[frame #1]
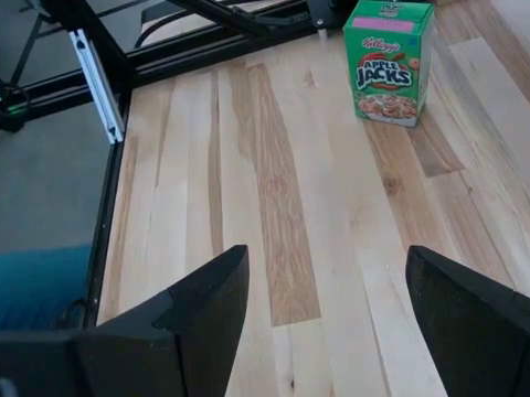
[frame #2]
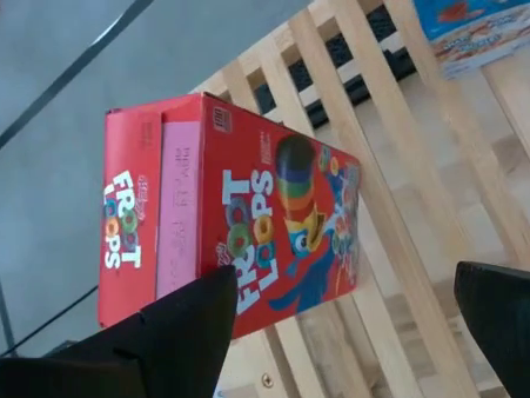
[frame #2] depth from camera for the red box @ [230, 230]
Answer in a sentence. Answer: It's 11.3 centimeters away.
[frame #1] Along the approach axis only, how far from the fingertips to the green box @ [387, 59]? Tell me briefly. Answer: 27.8 centimeters along the approach axis.
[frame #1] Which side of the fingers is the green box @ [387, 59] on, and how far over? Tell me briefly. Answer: Roughly 7.7 centimeters right.
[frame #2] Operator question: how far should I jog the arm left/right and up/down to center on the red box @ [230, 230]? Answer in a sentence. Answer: It needs 3.4 centimeters left and 1.3 centimeters up.
